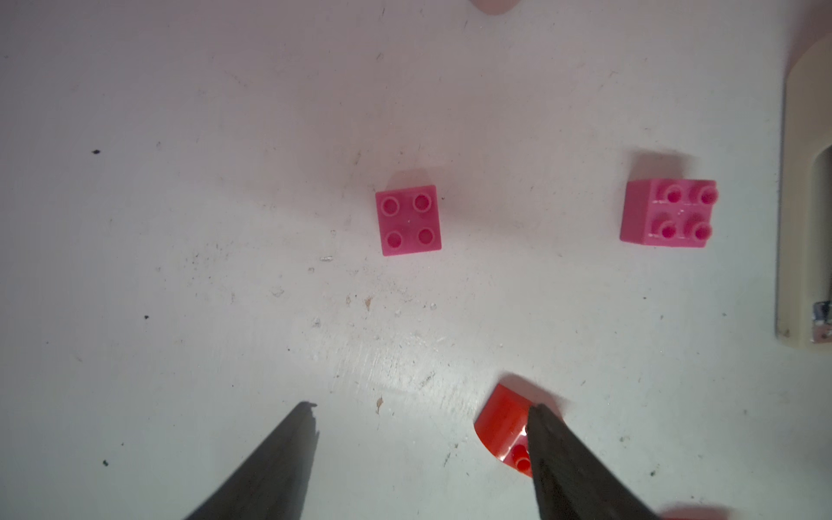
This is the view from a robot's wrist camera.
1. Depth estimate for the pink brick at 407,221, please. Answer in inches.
5.9 inches
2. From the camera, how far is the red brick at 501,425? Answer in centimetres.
17.1 centimetres
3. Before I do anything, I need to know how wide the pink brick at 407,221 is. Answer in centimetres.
3.1 centimetres
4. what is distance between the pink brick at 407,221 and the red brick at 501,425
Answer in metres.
0.125 metres
